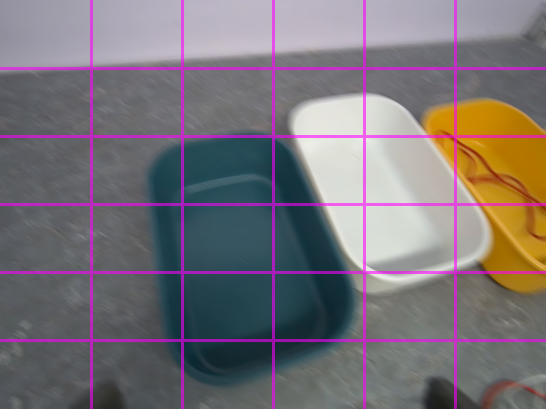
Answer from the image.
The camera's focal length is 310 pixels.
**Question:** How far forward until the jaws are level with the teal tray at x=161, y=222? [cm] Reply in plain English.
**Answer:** 22.3 cm.

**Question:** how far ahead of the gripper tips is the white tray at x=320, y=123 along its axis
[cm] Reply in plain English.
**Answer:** That'd be 37.3 cm.

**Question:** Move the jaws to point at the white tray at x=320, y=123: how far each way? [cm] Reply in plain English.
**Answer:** The move is 8.0 cm to the right and 1.8 cm up.

